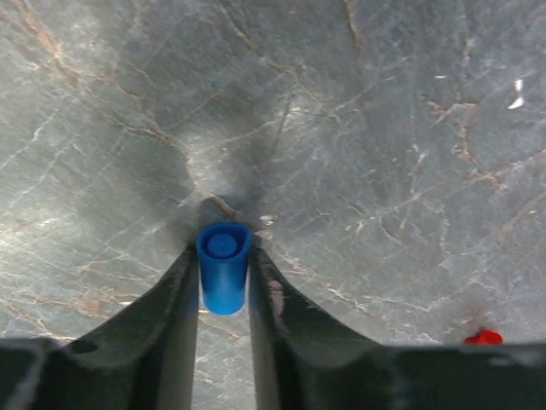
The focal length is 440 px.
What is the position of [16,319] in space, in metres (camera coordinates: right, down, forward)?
(-0.096, 0.043, 0.157)

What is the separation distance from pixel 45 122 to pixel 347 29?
0.240ft

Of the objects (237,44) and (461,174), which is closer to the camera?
(237,44)

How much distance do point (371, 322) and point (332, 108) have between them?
0.116 metres

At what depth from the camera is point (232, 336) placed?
0.623ft

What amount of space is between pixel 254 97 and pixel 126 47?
0.031m

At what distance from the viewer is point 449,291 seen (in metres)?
0.188

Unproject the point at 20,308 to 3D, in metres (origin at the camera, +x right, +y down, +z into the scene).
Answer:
(-0.093, 0.038, 0.153)

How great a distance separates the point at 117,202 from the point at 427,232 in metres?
0.103

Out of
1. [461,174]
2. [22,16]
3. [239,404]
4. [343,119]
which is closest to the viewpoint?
[22,16]

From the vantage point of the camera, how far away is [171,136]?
0.364 ft

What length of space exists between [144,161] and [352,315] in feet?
0.385

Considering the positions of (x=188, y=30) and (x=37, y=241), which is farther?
(x=37, y=241)

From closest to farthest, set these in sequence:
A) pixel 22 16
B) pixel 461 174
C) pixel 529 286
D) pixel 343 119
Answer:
pixel 22 16 < pixel 343 119 < pixel 461 174 < pixel 529 286

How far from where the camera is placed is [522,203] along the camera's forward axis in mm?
154

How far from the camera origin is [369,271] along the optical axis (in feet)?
0.554

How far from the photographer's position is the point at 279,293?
10.2 cm

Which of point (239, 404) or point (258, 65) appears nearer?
point (258, 65)

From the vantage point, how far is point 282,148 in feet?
0.394

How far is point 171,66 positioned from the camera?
9.7 centimetres

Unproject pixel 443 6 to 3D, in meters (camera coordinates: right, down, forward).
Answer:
(0.037, -0.043, 0.099)

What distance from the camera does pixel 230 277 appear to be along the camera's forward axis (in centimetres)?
13.7
